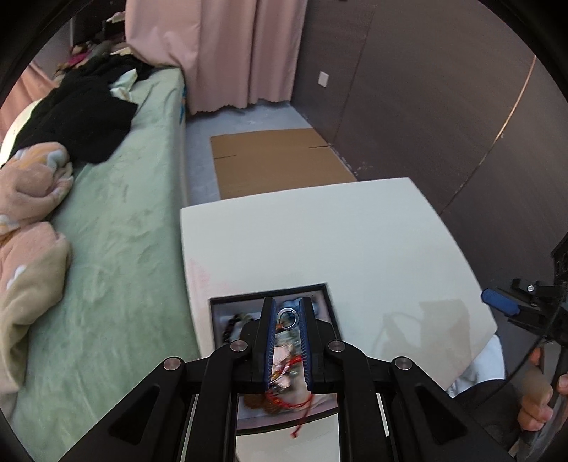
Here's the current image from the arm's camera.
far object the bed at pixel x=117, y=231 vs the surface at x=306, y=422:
the bed at pixel x=117, y=231
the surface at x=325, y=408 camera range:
142 mm
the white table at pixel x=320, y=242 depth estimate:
285 mm
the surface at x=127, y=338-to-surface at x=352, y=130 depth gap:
792 mm
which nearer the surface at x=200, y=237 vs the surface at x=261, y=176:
the surface at x=200, y=237
